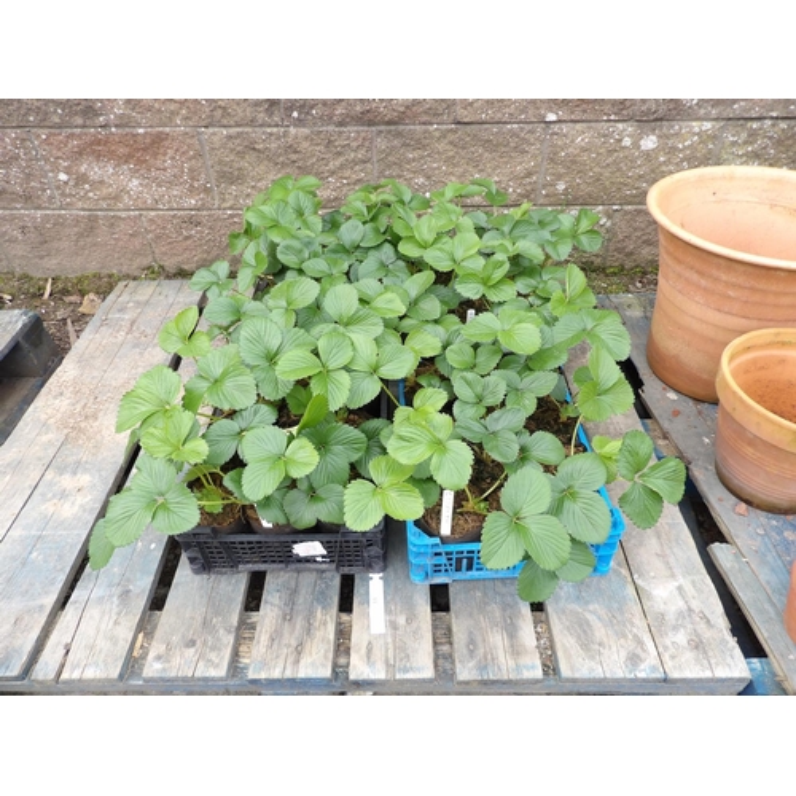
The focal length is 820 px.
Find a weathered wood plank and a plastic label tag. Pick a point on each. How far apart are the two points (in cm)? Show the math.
Weathered wood plank: pixel (397, 623), depth ≈ 107.9 cm
Plastic label tag: pixel (376, 605), depth ≈ 109.1 cm
Difference across the image ≈ 3.4 cm
Depth difference = 109.1 - 107.9 = 1.2 cm
Distance = sqrt(difference across the image^2 + depth difference^2) = sqrt(3.4^2 + 1.2^2) = 3.6 cm
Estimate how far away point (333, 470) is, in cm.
100.7
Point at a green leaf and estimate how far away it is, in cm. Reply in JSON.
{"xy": [150, 503], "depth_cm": 95.4}
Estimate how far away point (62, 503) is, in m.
1.234
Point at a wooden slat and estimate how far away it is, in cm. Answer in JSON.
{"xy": [675, 586], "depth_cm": 111.2}
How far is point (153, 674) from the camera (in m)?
1.038
